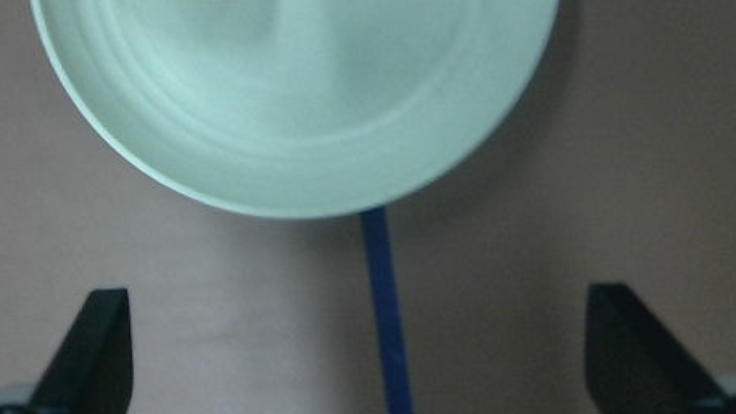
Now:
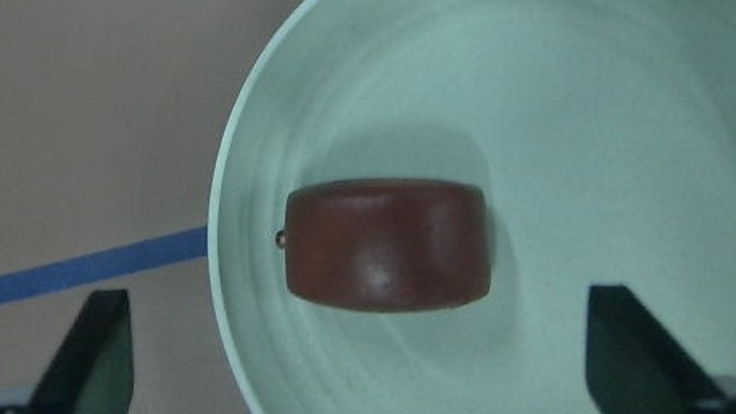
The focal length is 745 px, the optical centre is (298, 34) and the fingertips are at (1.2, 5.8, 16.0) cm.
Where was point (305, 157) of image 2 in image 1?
out of view
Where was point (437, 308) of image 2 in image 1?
out of view
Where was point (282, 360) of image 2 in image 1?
[84, 32]
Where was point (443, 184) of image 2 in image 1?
out of view
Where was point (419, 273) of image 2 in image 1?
out of view
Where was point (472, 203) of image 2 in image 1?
out of view
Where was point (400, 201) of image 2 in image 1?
out of view
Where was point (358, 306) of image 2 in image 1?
out of view
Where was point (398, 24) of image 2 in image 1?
out of view
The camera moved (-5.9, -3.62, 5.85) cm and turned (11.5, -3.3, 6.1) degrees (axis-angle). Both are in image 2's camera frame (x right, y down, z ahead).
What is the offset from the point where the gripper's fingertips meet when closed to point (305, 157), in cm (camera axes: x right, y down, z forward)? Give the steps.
Match in image 1: out of view, so can't triangulate
Estimated depth ≈ 25.2 cm
Right of the camera = (x − centre x) × depth ÷ focal length = (305 − 298) × 25.2 ÷ 745 = 0.2 cm
Down from the camera = (y − centre y) × depth ÷ focal length = (157 − 34) × 25.2 ÷ 745 = 4.2 cm
Offset = (right, down, depth) − fingertips = (0.2, 4.2, 25.2) − (1.2, 5.8, 16.0) = (-1.0, -1.6, 9.2) cm
Between the fingers? no
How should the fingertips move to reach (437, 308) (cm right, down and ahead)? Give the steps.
Match in image 1: out of view, so can't triangulate
Estimated depth ≈ 21.3 cm
Right of the camera = (x − centre x) × depth ÷ focal length = (437 − 298) × 21.3 ÷ 745 = 4.0 cm
Down from the camera = (y − centre y) × depth ÷ focal length = (308 − 34) × 21.3 ÷ 745 = 7.8 cm
Offset = (right, down, depth) − fingertips = (4.0, 7.8, 21.3) − (1.2, 5.8, 16.0) = (2.8, 2.0, 5.3) cm
Between the fingers? no
